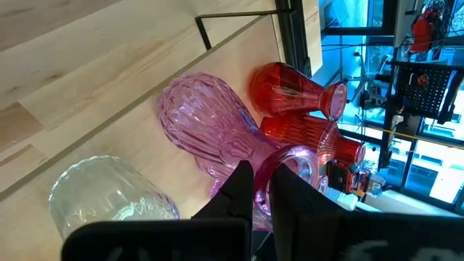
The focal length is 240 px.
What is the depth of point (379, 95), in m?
3.057
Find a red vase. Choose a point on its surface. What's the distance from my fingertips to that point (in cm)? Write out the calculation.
Where the fingertips would meet: at (259, 170), depth ≈ 10.9 cm
Red vase: at (284, 93), depth ≈ 25.7 cm
Forward = object depth - fingertip depth = 25.7 - 10.9 = 14.8 cm
Right of the fingertips ≈ 4.2 cm
Down from the fingertips ≈ -6.0 cm
Total distance = √(forward² + right² + down²) = √(14.8² + 4.2² + (-6.0)²) = 16.5 cm
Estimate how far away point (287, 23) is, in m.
0.533
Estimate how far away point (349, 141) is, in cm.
27.4
